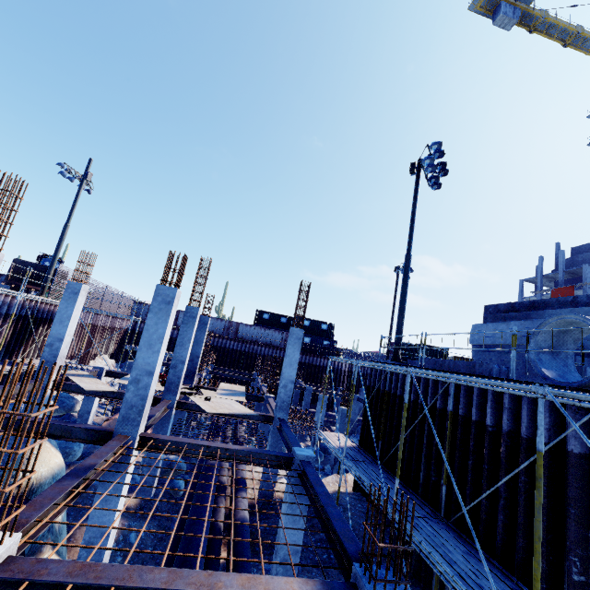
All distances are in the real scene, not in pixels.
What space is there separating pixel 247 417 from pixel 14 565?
10.4 m

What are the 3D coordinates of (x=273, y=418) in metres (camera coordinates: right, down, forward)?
(-1.00, 5.74, 13.65)

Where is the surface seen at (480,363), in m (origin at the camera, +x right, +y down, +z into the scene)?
(6.37, 2.35, 10.11)

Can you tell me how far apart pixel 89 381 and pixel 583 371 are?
707 inches

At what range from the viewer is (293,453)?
8898 millimetres

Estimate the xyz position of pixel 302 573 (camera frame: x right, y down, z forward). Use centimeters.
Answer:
(24, 853, 902)

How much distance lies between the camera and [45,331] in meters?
20.5

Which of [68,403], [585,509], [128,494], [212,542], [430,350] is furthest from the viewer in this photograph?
[430,350]

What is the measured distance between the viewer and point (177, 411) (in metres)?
17.2

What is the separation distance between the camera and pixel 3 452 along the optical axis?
10.9ft

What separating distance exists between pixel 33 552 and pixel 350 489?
11878 mm

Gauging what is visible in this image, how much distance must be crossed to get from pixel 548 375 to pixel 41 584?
9.80m

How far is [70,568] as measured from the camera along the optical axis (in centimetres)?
348

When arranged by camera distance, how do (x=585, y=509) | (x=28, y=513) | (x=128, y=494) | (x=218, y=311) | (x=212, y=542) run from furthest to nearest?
(x=218, y=311) → (x=128, y=494) → (x=212, y=542) → (x=585, y=509) → (x=28, y=513)

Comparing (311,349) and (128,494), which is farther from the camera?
(311,349)

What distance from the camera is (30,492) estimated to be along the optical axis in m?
8.33

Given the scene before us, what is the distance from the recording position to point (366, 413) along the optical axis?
1461cm

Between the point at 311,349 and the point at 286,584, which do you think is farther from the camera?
the point at 311,349

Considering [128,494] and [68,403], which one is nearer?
[128,494]

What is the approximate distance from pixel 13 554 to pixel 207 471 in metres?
8.47

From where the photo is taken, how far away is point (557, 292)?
52.5 metres

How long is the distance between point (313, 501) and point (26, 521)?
5379 mm

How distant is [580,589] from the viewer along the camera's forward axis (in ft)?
17.2
